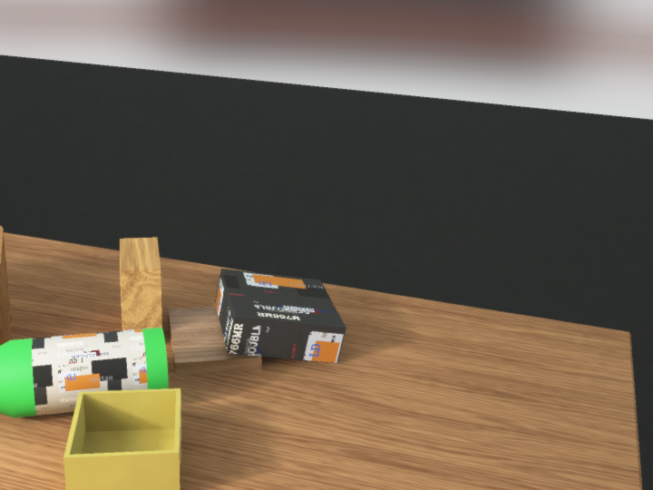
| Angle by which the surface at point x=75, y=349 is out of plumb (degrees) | 65 |
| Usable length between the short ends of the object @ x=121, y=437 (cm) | 7.3 |
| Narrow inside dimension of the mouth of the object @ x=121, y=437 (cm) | 6.4 |
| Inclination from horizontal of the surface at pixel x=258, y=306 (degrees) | 10 |
